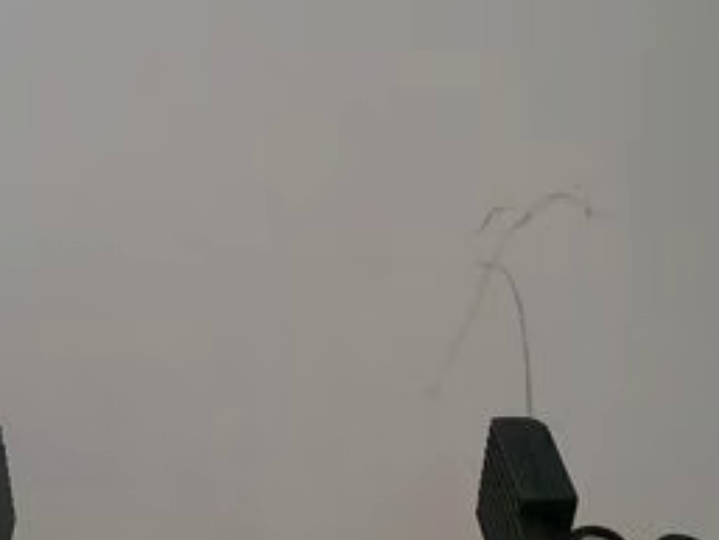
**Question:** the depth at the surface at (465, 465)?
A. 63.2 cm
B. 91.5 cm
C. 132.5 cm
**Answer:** A

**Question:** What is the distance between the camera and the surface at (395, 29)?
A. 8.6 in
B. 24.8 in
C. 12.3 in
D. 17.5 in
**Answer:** B

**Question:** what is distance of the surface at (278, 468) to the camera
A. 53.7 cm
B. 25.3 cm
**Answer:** A

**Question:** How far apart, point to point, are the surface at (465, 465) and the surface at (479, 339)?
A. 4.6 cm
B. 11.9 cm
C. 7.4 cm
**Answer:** C

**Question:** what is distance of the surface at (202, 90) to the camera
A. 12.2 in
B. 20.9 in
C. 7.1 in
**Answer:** B

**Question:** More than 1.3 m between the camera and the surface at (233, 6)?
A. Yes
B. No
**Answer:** B

